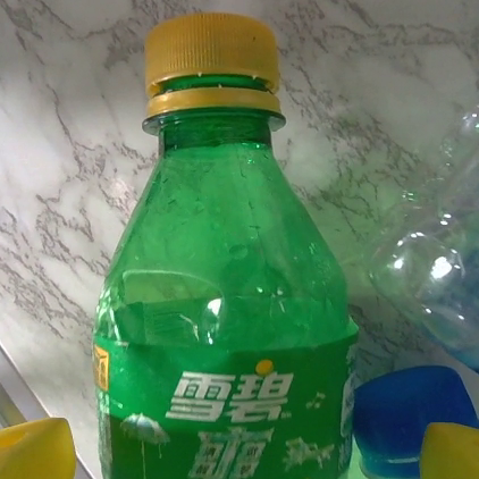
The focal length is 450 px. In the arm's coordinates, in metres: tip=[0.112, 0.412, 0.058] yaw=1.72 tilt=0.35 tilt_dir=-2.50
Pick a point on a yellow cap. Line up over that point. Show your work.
Yellow cap: pixel (206, 43)
Going straight down, the gripper lands at: (247, 443)
Offset right in the picture ≈ -0.010 m
Offset up in the picture ≈ 0.082 m
Picture right, in the arm's axes = (cos(yaw), sin(yaw)) = (cos(1.72), sin(1.72)) = (-0.149, 0.989)
Picture up, in the arm's axes = (-sin(yaw), cos(yaw)) = (-0.989, -0.149)
Move = offset right * picture right + offset up * picture up = -0.010 * (-0.149, 0.989) + 0.082 * (-0.989, -0.149) = (-0.080, -0.022) m
New position = tip + move = (0.112, 0.412) + (-0.080, -0.022) = (0.032, 0.390) m
Distance to move = sqrt((-0.080)^2 + (-0.022)^2) = 0.083 m
Lined up already (within 0.02 m)? 0.083 >= 0.02, so no
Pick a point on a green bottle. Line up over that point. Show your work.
Green bottle: pixel (226, 330)
Going straight down, the gripper lands at: (247, 443)
Offset right in the picture ≈ -0.003 m
Offset up in the picture ≈ 0.027 m
Picture right, in the arm's axes = (cos(yaw), sin(yaw)) = (cos(1.72), sin(1.72)) = (-0.149, 0.989)
Picture up, in the arm's axes = (-sin(yaw), cos(yaw)) = (-0.989, -0.149)
Move = offset right * picture right + offset up * picture up = -0.003 * (-0.149, 0.989) + 0.027 * (-0.989, -0.149) = (-0.026, -0.007) m
New position = tip + move = (0.112, 0.412) + (-0.026, -0.007) = (0.086, 0.405) m
Distance to move = sqrt((-0.026)^2 + (-0.007)^2) = 0.027 m
Lined up already (within 0.02 m)? 0.027 >= 0.02, so no
